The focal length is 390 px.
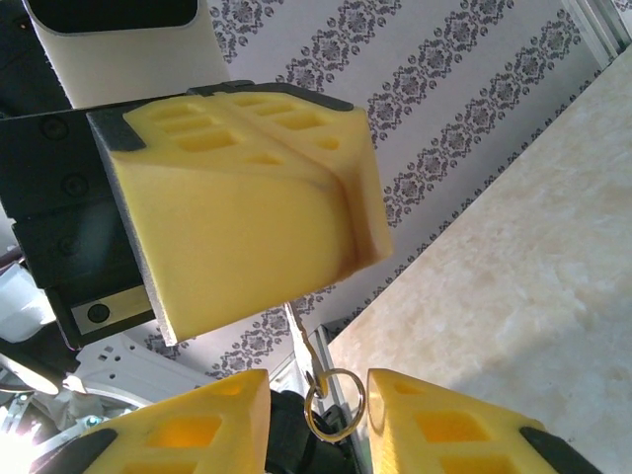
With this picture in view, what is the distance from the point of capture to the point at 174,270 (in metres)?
0.062

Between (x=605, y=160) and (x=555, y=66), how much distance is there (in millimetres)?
287

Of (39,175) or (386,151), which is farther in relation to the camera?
(386,151)

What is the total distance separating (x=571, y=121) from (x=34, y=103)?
0.692m

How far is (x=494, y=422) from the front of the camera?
0.066 meters

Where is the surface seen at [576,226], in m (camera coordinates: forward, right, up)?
(0.461, 0.312, 0.017)

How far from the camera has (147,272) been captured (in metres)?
0.070

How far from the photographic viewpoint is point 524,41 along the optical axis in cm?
66.7

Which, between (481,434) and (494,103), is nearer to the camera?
(481,434)

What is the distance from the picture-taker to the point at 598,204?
1.505ft

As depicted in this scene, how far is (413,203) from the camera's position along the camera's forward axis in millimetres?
726

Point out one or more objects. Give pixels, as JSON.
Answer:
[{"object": "wire ring", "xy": [336, 405]}, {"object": "key", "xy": [308, 346]}]

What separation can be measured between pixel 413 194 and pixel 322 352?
0.333m

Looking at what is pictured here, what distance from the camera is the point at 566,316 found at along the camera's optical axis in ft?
1.300

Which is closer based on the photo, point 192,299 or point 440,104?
point 192,299

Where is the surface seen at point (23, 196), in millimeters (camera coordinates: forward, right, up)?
(97, -74, 11)

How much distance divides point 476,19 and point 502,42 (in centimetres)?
6.2

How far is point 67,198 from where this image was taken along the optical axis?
0.335ft
